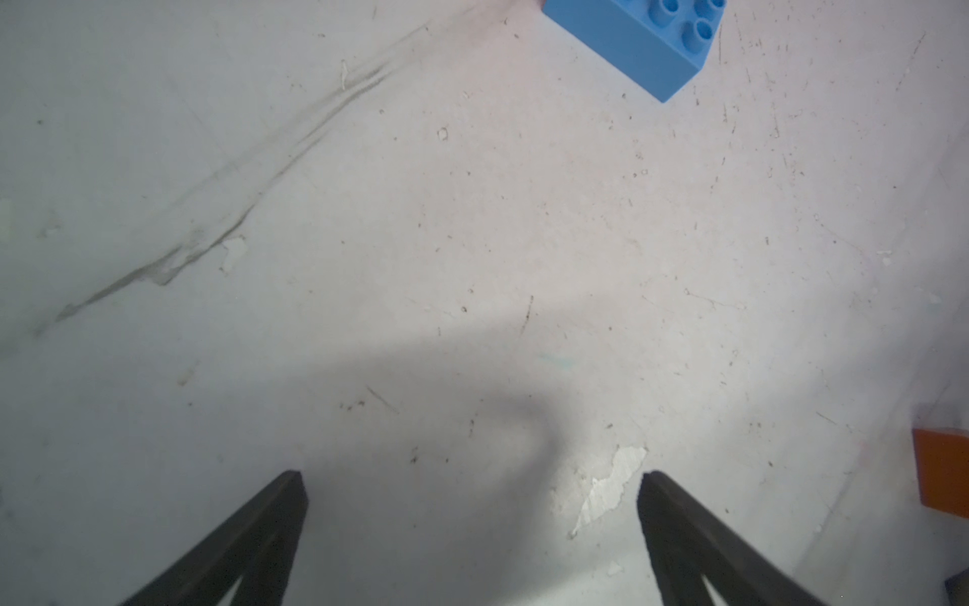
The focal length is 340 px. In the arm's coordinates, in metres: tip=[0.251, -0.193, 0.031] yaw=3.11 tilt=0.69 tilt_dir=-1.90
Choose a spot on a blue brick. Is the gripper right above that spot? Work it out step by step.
Blue brick: at (651, 36)
Going straight down, the gripper lands at: (467, 476)
Offset right in the picture ~ 0.064 m
Offset up in the picture ~ 0.145 m
Picture right, in the arm's axes = (cos(yaw), sin(yaw)) = (cos(3.11), sin(3.11)) = (-1.000, 0.032)
Picture up, in the arm's axes = (-sin(yaw), cos(yaw)) = (-0.032, -1.000)
Move = offset right * picture right + offset up * picture up = 0.064 * (-1.000, 0.032) + 0.145 * (-0.032, -1.000) = (-0.069, -0.143) m
Target = tip + move = (0.251, -0.193) + (-0.069, -0.143) = (0.182, -0.336) m
Distance to move = sqrt((-0.069)**2 + (-0.143)**2) = 0.159 m
Lined up (within 0.02 m)? 0.159 >= 0.02, so no
